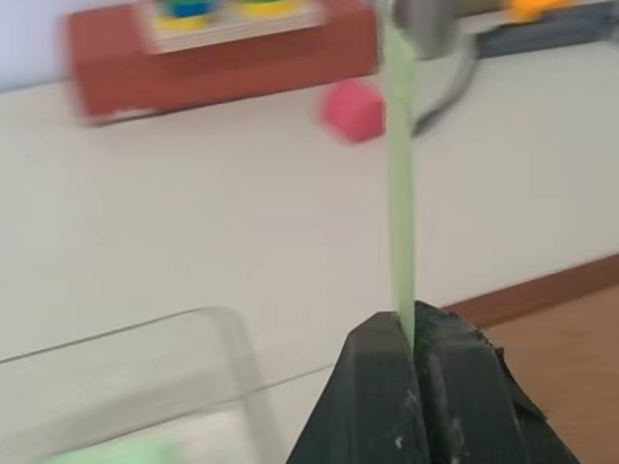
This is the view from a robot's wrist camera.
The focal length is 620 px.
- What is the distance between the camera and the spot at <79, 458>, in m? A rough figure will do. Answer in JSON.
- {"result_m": 0.24}
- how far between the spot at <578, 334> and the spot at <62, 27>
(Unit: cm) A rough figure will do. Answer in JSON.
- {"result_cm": 46}
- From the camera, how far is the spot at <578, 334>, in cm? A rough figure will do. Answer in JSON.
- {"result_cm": 27}
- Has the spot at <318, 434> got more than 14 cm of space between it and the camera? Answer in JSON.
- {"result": false}
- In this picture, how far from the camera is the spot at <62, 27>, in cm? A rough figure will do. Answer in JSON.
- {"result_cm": 53}
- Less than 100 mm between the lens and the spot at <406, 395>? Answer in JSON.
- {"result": true}
